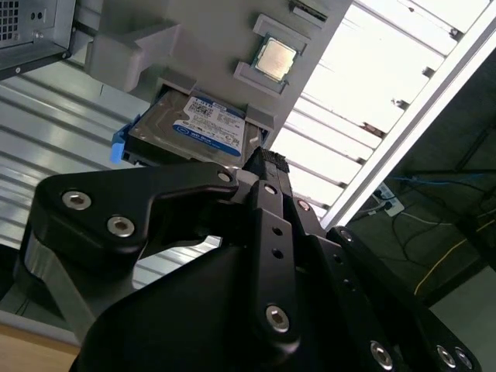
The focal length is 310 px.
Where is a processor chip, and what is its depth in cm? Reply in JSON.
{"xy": [274, 60], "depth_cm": 30.6}
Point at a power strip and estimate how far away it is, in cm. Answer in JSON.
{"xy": [397, 208], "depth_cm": 138.8}
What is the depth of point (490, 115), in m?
1.16
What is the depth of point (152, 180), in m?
0.10
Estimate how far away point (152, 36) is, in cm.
23.2
